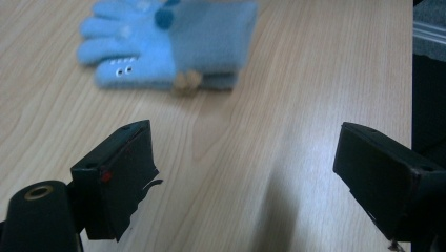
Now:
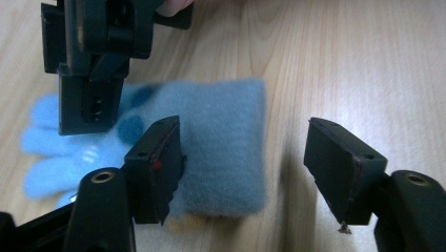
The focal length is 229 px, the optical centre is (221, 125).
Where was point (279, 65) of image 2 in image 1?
[269, 15]
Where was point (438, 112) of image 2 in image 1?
[365, 59]
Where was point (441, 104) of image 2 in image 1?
[368, 55]
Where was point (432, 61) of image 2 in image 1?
[371, 30]
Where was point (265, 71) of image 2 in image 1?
[258, 17]
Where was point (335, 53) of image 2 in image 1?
[309, 14]
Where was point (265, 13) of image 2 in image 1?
out of view
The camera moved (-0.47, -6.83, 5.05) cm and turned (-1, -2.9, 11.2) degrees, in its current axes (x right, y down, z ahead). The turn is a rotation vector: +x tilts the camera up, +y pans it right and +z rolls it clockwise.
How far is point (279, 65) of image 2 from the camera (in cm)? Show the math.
In image 1: (269, 15)
Lens distortion: small
Without the rotation = (269, 15) rotated by (1, 2.9, -11.2) degrees = (258, 0)
Disparity in y = 0 - 65 = -65 px
Pixels from centre = 0 - 125 = -125 px
Depth = (focal length * move down - pixels from centre * move ahead) / disparity = (229 * (-6.83) - (-125) * 5.05) / (-65) = (-1564.07 - (-631.25)) / (-65) = -932.82 / (-65) = 14.4 cm
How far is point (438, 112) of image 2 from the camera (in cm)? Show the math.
In image 1: (365, 59)
Lens distortion: small
Without the rotation = (365, 59) rotated by (1, 2.9, -11.2) degrees = (366, 23)
Disparity in y = 23 - 112 = -89 px
Pixels from centre = 23 - 125 = -102 px
Depth = (focal length * move down - pixels from centre * move ahead) / disparity = (229 * (-6.83) - (-102) * 5.05) / (-89) = (-1564.07 - (-515.1)) / (-89) = -1048.97 / (-89) = 11.8 cm
